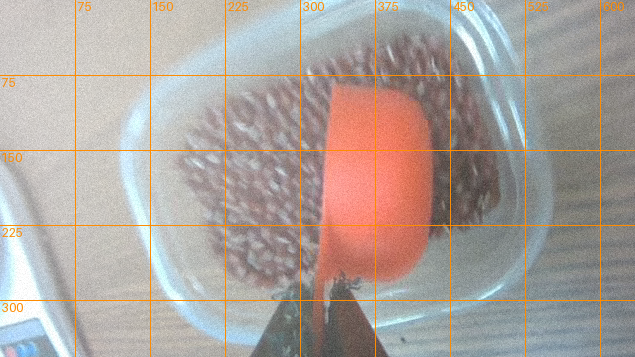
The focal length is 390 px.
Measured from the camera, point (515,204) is 18 cm away.
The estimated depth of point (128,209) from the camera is 28 cm.
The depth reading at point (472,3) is 17 cm.
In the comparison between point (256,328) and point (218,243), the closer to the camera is point (256,328).
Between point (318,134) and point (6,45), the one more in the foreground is point (318,134).
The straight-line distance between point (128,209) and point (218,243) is 12 cm.
